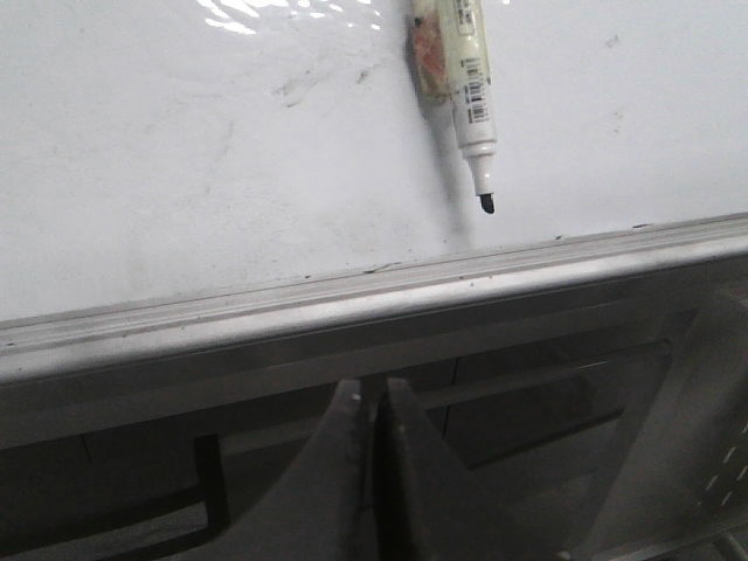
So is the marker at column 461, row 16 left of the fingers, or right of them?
Right.

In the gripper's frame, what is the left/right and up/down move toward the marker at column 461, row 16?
Right: 0.033 m, then up: 0.080 m.

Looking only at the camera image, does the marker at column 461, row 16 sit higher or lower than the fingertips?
Higher.

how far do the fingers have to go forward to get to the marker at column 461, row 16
0.128 m.

